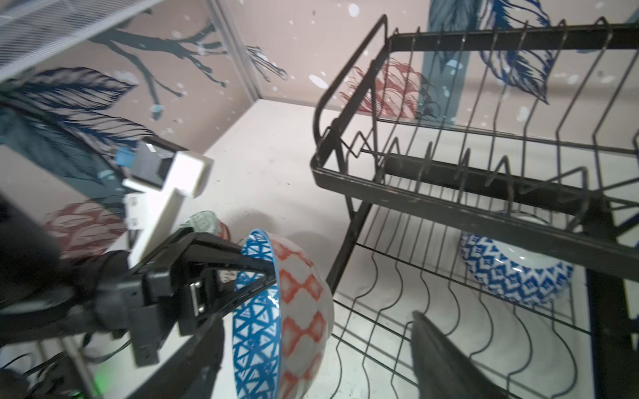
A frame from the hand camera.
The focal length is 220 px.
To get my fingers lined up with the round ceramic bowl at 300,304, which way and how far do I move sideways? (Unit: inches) Something like 0.4 inches to the left.
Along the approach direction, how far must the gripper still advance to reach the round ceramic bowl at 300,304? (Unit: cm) About 2.4 centimeters, forward only.
